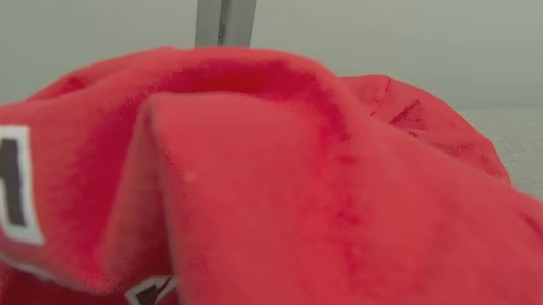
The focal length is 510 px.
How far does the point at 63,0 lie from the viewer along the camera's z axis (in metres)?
0.585

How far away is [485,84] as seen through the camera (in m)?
0.842

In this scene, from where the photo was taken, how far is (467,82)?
0.830 metres

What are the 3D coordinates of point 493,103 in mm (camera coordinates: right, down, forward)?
(394, -86, 874)

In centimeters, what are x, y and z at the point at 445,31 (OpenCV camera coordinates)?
(26.9, -18.7, 75.4)

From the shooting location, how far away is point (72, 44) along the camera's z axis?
24.41 inches

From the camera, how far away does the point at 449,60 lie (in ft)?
2.598

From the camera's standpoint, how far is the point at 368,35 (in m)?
0.725

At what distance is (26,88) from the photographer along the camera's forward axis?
25.01 inches

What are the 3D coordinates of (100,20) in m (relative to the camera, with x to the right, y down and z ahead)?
(-0.209, -0.162, 0.612)

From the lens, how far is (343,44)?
72.6 cm

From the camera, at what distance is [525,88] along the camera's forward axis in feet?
2.864
